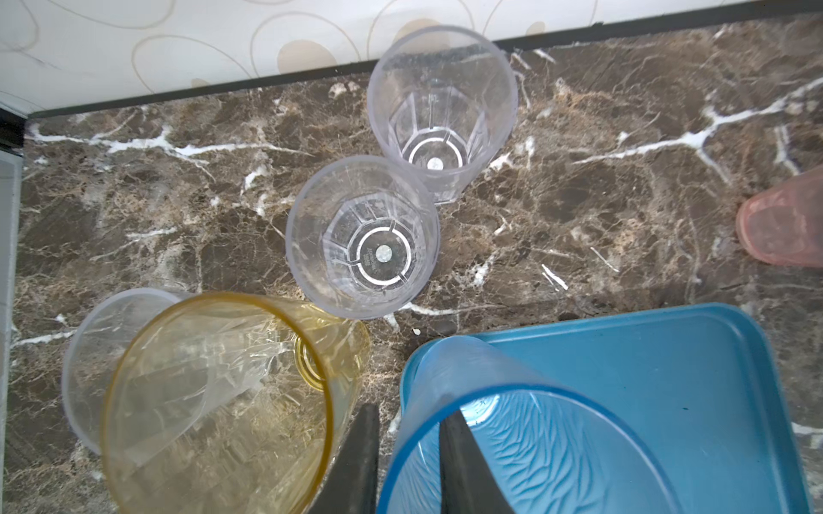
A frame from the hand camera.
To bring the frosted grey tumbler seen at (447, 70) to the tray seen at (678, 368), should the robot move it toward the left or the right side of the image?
right
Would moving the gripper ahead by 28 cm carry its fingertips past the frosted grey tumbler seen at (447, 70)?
yes
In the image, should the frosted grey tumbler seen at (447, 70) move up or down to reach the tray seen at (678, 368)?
down
